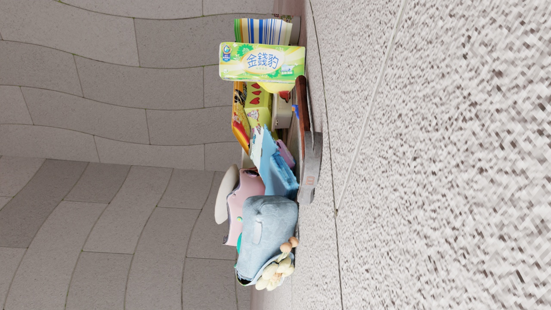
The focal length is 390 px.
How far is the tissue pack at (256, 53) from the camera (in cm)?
91.4
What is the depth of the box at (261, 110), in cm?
122.9
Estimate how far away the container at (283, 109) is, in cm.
110.8
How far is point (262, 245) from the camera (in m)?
0.748
